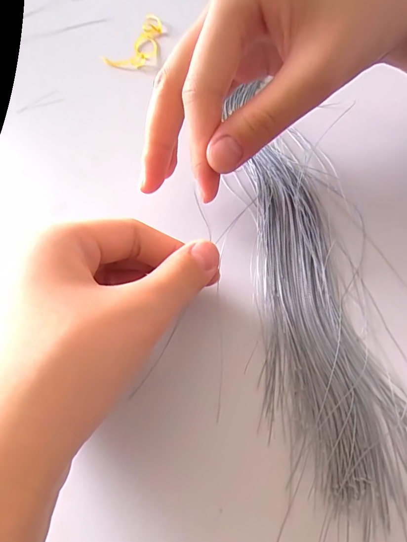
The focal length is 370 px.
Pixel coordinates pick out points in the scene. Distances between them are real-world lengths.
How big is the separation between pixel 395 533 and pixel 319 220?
0.140m

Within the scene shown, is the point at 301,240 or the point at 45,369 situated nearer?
the point at 45,369

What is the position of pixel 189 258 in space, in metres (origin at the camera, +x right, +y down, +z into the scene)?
(-0.006, -0.005, 0.153)

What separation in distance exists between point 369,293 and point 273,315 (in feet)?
0.159

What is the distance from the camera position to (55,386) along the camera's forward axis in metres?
0.091

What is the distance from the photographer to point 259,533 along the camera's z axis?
0.432 ft

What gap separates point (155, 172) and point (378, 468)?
0.156 m

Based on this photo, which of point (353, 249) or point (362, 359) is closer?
point (362, 359)

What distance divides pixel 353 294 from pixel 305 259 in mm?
29

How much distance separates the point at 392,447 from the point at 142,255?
0.127m

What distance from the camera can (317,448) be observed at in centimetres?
14.2

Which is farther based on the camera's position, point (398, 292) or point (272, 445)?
point (398, 292)

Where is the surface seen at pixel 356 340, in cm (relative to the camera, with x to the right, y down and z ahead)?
(6.9, 3.1, 16.7)

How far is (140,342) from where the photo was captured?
0.371 feet

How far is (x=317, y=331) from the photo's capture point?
0.169m

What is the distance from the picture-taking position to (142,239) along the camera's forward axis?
162 mm

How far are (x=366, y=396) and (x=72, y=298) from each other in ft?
0.399

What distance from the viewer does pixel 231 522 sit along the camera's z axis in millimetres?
134

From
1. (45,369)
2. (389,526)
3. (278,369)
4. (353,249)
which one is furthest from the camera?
(353,249)

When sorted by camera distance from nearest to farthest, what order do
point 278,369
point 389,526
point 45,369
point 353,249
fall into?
point 45,369 → point 389,526 → point 278,369 → point 353,249

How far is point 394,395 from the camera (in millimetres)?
154

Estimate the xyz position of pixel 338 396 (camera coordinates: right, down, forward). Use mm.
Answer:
(55, 51, 153)

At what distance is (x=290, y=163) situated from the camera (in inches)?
8.92
